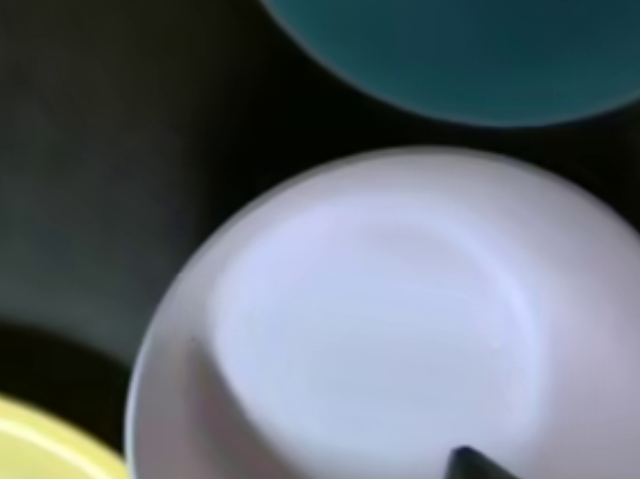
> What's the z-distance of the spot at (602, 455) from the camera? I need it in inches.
7.3 in.
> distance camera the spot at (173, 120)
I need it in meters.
0.187 m.
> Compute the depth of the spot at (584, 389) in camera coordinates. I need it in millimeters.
187 mm.
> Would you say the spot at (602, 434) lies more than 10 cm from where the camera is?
Yes.
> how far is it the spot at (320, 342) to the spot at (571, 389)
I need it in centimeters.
6.1 cm.
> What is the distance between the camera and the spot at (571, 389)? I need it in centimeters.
19.2 cm.
